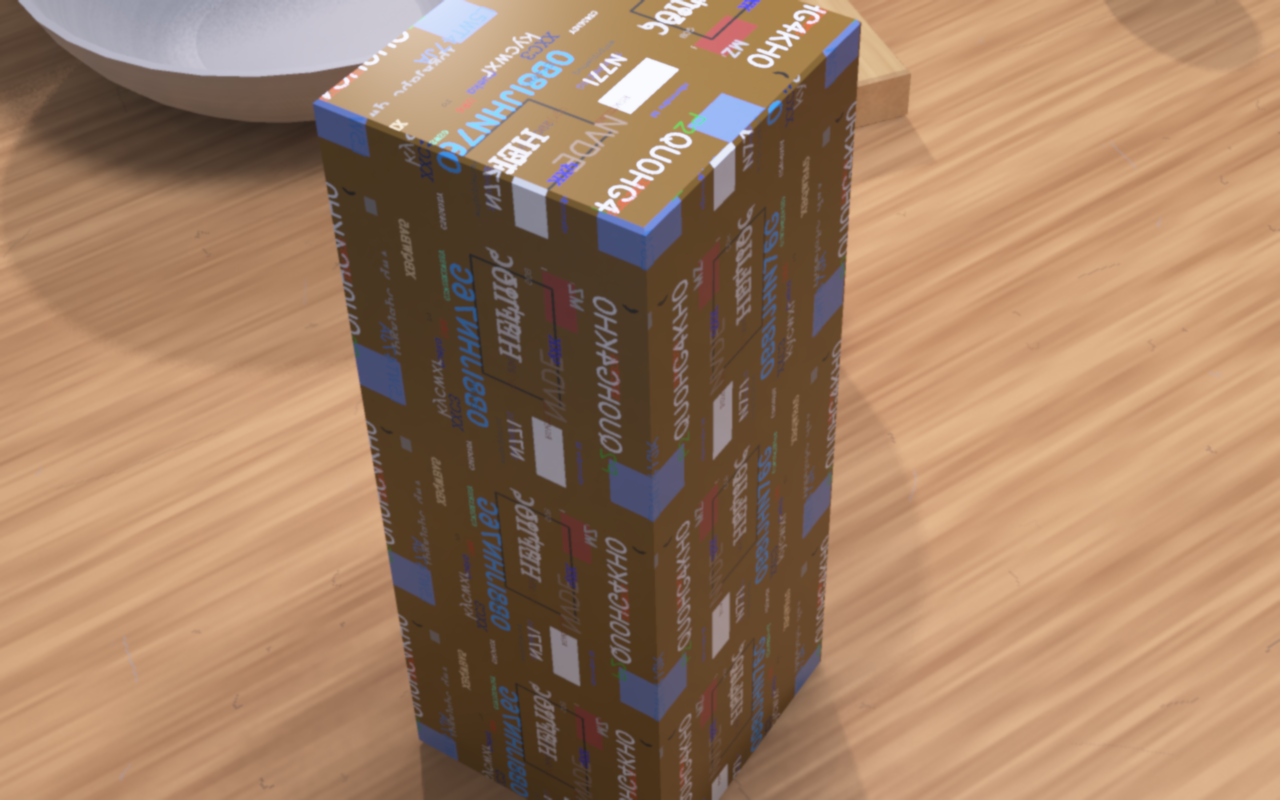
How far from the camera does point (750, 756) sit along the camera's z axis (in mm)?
463

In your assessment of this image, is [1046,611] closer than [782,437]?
No

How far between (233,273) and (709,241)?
0.951ft

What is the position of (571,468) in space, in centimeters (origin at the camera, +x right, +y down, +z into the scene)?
(-1.3, 1.3, 36.4)

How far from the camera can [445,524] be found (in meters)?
0.402

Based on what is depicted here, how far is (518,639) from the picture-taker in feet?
1.355

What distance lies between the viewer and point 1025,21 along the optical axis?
26.71 inches

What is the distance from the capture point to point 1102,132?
63.3 cm

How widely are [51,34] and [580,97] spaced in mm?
321

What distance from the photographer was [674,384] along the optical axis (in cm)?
34.5

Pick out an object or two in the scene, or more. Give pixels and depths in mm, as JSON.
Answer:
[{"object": "box", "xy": [601, 371], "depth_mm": 342}]

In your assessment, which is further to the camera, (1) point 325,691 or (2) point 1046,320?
(2) point 1046,320

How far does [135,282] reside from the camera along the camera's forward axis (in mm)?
591

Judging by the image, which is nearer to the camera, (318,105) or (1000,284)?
(318,105)

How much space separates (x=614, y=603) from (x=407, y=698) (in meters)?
0.111

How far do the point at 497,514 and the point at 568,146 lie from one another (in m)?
0.088

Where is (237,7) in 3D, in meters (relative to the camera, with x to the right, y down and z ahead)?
(-0.139, -0.136, 0.689)

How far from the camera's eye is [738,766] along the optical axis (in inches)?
18.00
